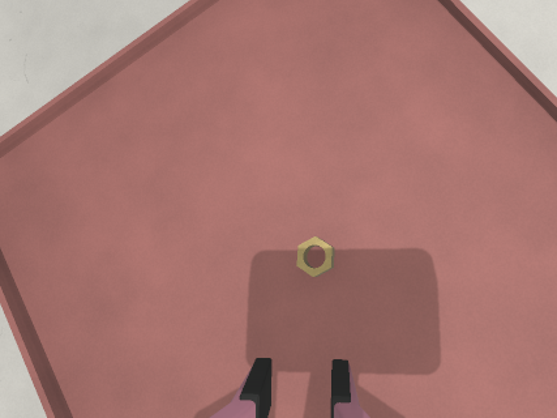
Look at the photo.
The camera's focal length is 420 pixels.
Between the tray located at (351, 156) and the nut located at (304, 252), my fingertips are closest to the nut.
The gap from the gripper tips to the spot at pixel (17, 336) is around 11.6 centimeters.
